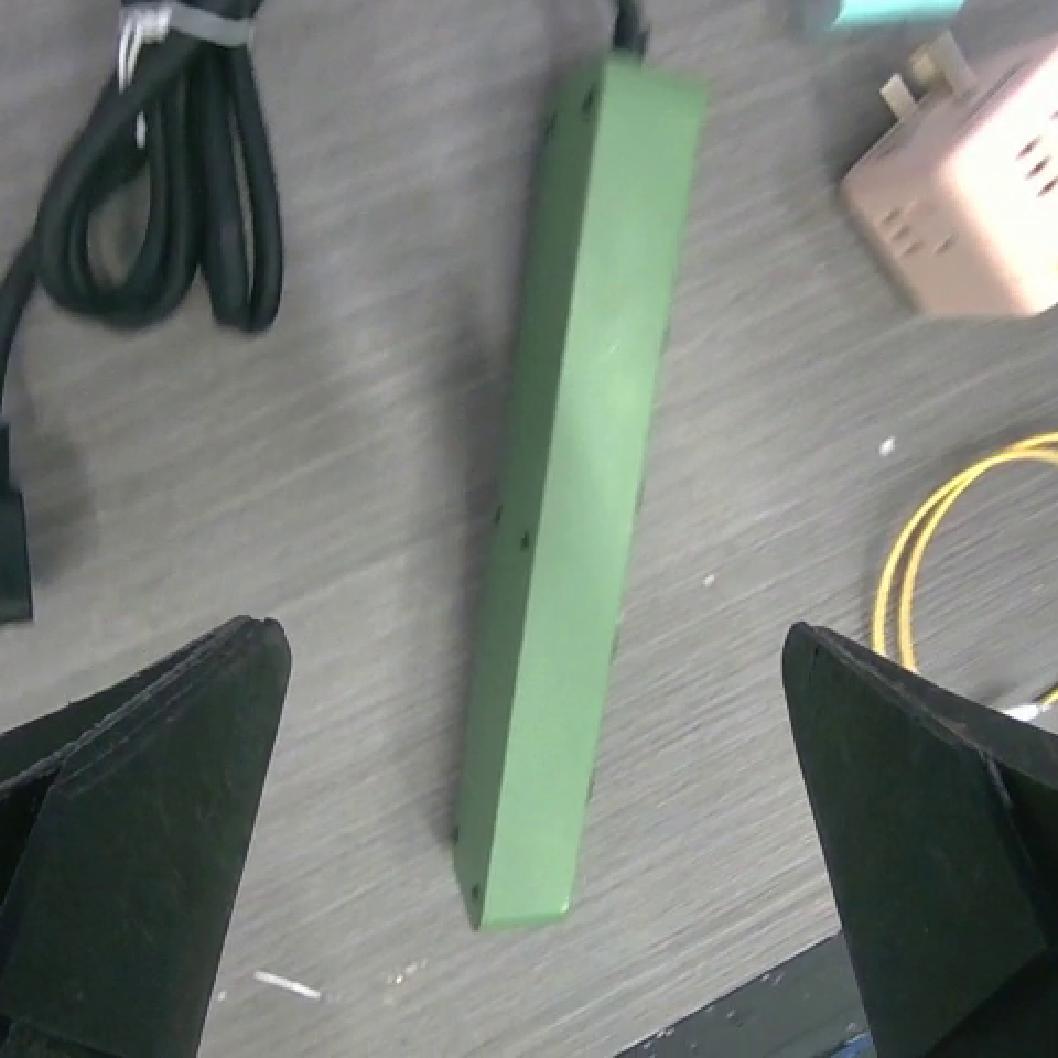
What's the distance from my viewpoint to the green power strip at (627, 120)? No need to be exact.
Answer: 8 in
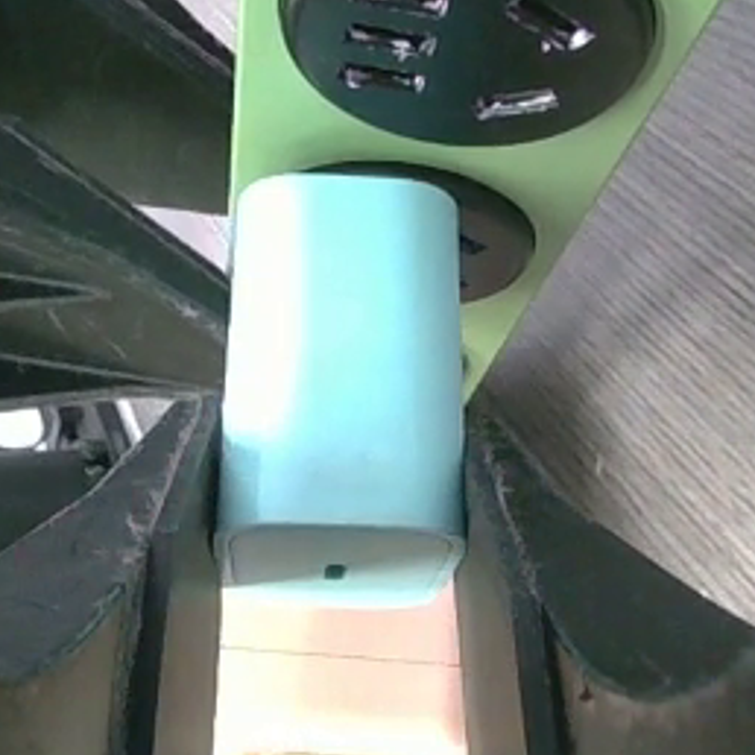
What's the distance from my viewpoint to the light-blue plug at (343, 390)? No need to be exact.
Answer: 5 in
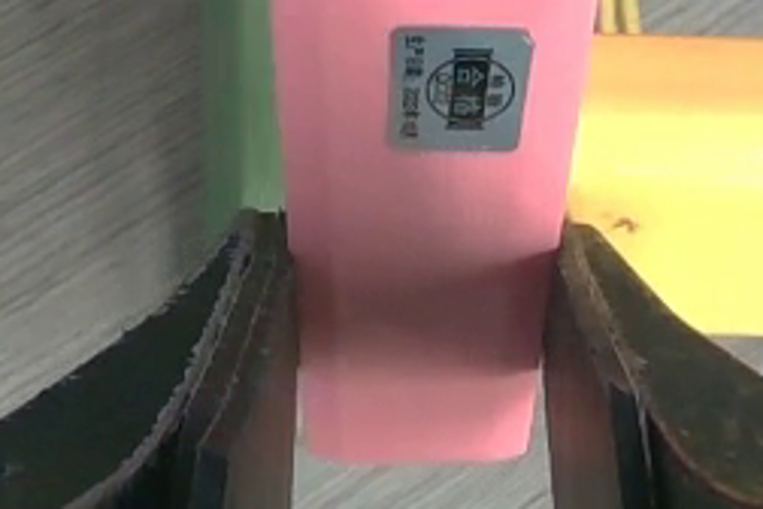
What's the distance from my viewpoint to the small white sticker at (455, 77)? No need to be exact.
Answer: 4 in
